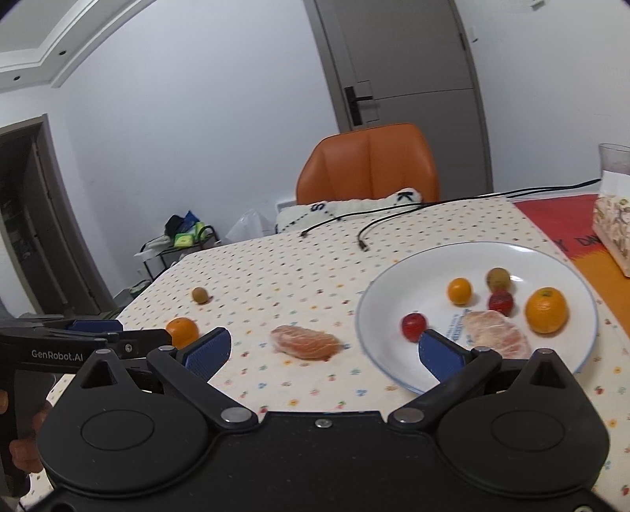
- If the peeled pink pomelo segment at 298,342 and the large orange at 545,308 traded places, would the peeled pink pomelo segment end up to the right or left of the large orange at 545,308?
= right
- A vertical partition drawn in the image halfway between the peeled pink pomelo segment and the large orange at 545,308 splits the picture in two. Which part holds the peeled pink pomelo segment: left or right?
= left
